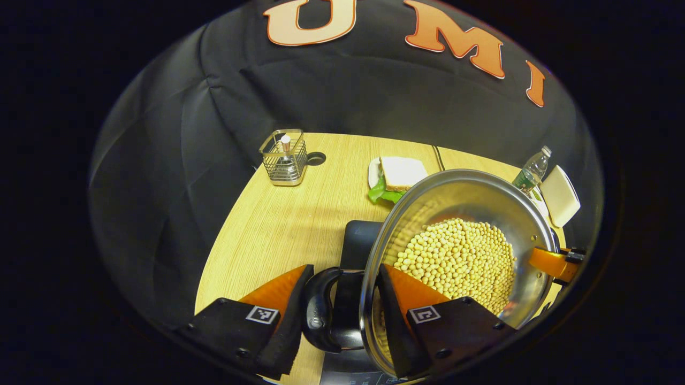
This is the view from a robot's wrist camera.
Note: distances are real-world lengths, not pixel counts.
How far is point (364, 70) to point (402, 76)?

Approximately 12.6 cm.

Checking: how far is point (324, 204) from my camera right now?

Approximately 40.0 cm.

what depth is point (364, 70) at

Approximately 41.4 cm.

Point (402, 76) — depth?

Approximately 40.0 cm.

